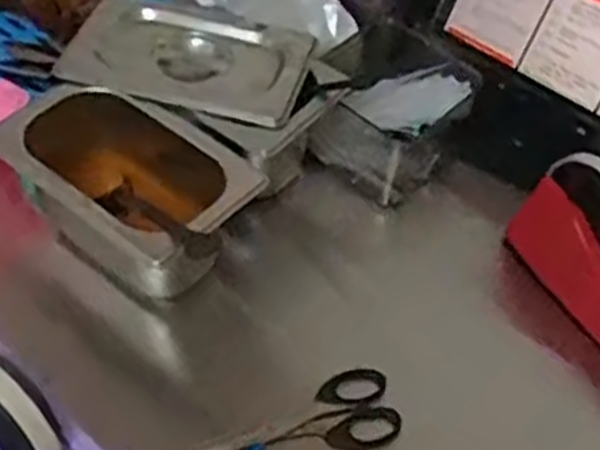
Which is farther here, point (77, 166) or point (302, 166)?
point (302, 166)

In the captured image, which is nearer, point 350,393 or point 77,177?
point 350,393

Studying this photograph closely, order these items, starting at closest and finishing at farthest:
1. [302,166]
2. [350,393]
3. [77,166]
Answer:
[350,393]
[77,166]
[302,166]

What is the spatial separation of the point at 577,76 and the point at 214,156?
12.23 inches

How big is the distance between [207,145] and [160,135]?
3.9 centimetres

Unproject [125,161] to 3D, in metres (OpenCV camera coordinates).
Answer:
(-0.132, -0.048, 0.695)

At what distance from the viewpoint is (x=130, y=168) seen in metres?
0.694

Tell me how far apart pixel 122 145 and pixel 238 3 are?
0.158 metres

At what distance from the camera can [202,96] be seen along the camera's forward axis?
676 mm

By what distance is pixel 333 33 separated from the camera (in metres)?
0.795

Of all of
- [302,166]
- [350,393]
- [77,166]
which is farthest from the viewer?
[302,166]

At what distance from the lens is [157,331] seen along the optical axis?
72.8 centimetres

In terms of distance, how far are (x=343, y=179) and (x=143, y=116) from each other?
0.179 metres

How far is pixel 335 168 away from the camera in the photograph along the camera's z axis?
75.8 centimetres

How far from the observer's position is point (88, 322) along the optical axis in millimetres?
773

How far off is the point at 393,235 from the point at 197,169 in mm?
185

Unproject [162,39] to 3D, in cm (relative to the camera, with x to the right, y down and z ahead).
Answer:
(-10.6, -14.3, 70.8)

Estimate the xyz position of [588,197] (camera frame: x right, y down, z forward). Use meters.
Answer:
(0.208, -0.020, 0.647)

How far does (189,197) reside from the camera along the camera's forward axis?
691 mm

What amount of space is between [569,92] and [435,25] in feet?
0.452

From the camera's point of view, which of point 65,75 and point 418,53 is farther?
point 418,53

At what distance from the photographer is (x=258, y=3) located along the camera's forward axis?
29.60 inches

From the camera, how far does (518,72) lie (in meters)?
0.768
